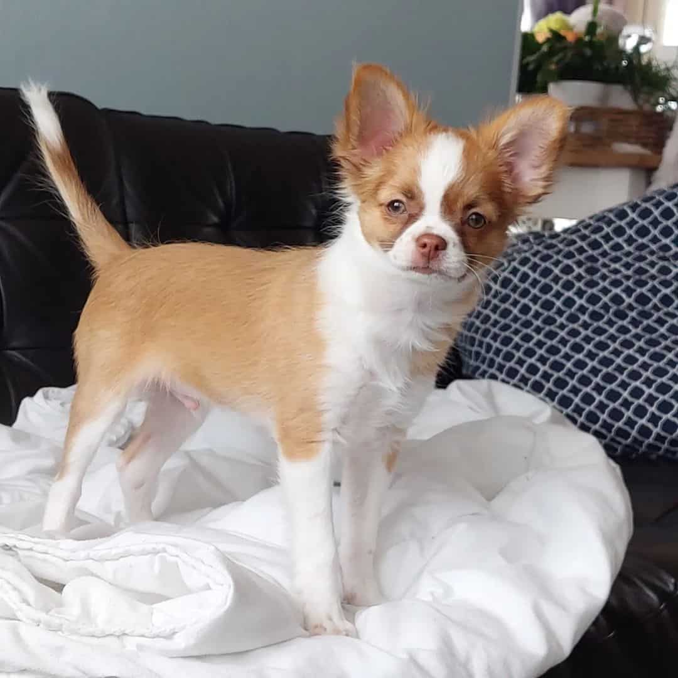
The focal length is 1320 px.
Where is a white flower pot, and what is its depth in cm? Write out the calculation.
Position in the image: (591, 93)
Endpoints: (548, 88), (633, 99)
Apparent size = sqrt((633 - 548)**2 + (99 - 88)**2) = 86 px
Real size ~ 21.7 cm
Distance from the camera = focal length * real size / apparent size = 1320 * 21.7 / 86 = 333.1 cm
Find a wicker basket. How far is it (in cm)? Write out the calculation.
Position in the image: (616, 137)
Endpoints: (567, 139), (668, 135)
Apparent size = sqrt((668 - 567)**2 + (139 - 135)**2) = 101 px
Real size ~ 25.1 cm
Distance from the camera = focal length * real size / apparent size = 1320 * 25.1 / 101 = 328.0 cm
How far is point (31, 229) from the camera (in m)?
2.273
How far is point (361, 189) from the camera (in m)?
1.708
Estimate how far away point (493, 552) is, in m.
1.669
